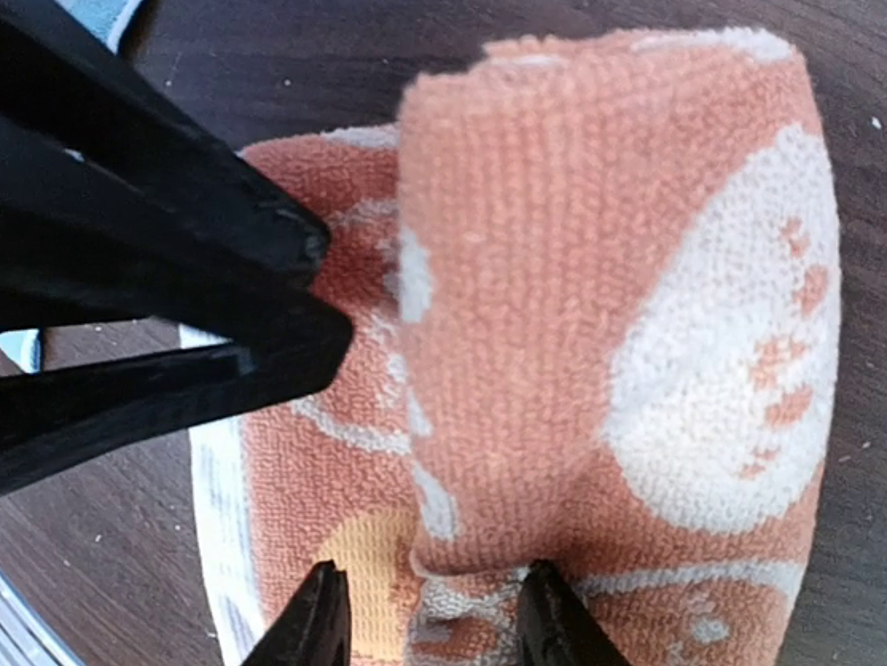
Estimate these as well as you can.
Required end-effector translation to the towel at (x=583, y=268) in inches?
0.7 in right, then 2.6 in up, then 0.2 in back

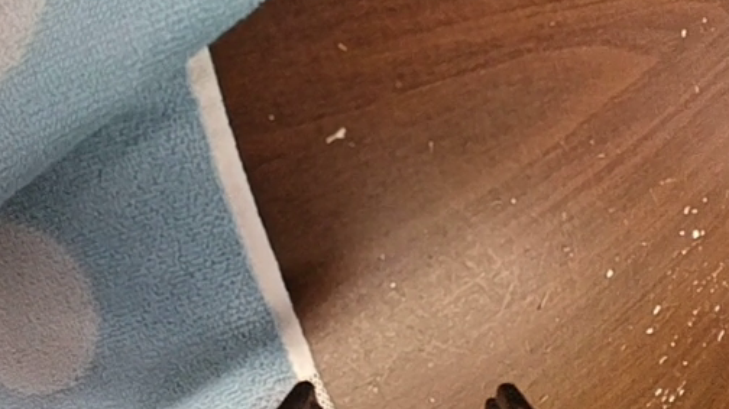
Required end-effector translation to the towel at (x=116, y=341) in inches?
2.8 in left, then 0.1 in up, then 0.4 in forward

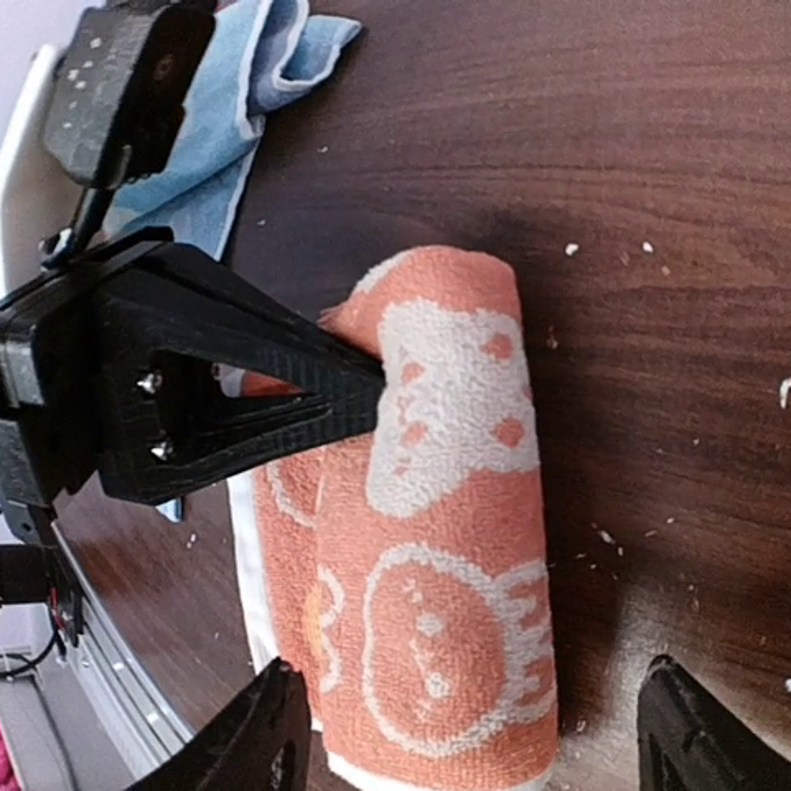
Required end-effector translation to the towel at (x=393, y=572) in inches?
0.7 in left, then 0.1 in up, then 1.2 in forward

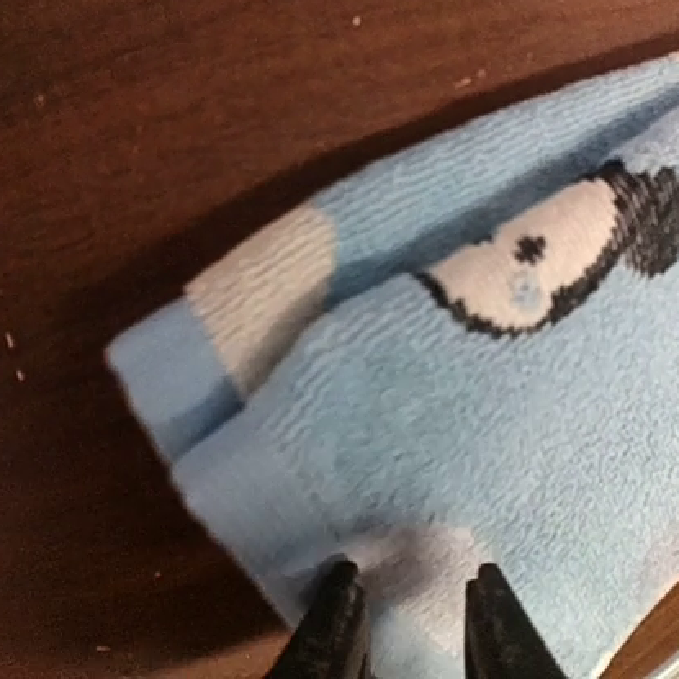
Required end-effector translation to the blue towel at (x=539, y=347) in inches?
0.9 in right, then 1.5 in up, then 0.9 in forward

